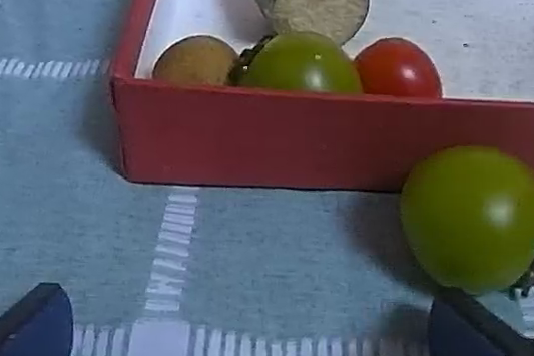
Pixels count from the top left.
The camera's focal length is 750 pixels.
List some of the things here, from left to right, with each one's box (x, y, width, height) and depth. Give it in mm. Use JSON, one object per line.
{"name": "brown potato", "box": [152, 35, 85, 50], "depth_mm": 202}
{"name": "green tomato", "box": [238, 32, 124, 61], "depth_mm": 190}
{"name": "red cherry tomato", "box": [354, 38, 88, 60], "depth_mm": 202}

